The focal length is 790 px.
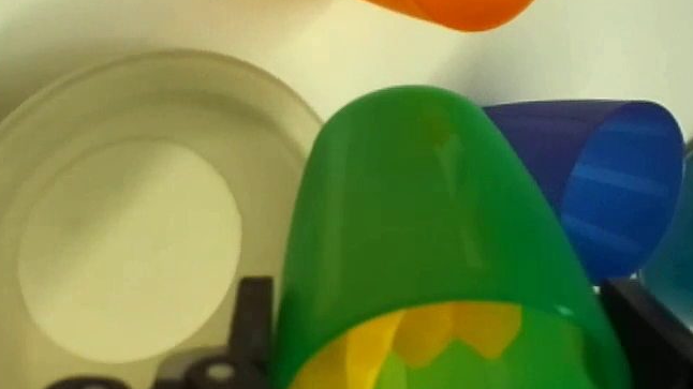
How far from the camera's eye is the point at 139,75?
0.24 m

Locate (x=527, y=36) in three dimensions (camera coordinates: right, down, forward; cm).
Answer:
(8.6, -7.5, 38.7)

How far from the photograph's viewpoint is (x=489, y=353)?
18.5cm

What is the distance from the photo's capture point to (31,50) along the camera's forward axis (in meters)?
0.25

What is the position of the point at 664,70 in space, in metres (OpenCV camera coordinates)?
(0.177, -0.069, 0.460)

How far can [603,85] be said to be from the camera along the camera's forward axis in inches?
17.00

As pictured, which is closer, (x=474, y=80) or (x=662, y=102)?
(x=474, y=80)

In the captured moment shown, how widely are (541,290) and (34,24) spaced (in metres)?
0.19

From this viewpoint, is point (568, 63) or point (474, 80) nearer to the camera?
point (474, 80)

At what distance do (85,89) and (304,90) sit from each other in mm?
110

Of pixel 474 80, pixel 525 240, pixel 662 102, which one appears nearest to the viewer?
pixel 525 240

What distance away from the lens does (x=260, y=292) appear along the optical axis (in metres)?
0.15

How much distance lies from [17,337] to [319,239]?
0.15 m

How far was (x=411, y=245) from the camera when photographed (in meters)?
0.15

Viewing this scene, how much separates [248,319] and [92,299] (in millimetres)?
171

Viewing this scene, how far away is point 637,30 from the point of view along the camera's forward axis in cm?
43.6

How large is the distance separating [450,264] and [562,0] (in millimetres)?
286

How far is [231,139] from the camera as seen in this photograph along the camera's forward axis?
0.29 m

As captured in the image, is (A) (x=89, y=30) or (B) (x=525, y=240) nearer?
(B) (x=525, y=240)

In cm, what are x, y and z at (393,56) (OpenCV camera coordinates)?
(1.9, -5.9, 34.1)

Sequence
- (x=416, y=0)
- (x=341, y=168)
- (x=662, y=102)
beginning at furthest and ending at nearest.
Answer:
(x=662, y=102) > (x=416, y=0) > (x=341, y=168)

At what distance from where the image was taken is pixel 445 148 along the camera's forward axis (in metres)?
0.17

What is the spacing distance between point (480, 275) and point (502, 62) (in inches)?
10.16
